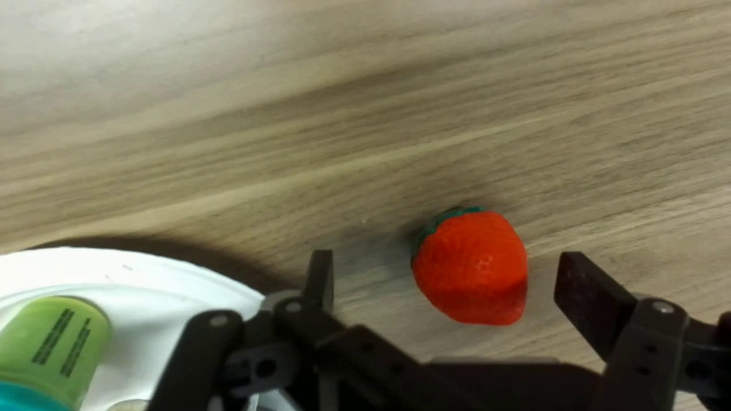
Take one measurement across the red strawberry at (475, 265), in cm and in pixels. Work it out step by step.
Real size ≈ 4.5 cm
Edges: (410, 264), (527, 267)
Size in pixels = √((527 - 410)² + (267 - 264)²) = 117 px
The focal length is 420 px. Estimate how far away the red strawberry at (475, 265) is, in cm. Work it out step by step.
Depth = focal length · real size / size in pixels = 420 · 4.5 / 117 = 16.2 cm
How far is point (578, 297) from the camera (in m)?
0.142
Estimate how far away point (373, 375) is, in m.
0.083
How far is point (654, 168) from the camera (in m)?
0.188
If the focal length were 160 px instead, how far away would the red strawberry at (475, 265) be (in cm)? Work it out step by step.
Depth = focal length · real size / size in pixels = 160 · 4.5 / 117 = 6.2 cm
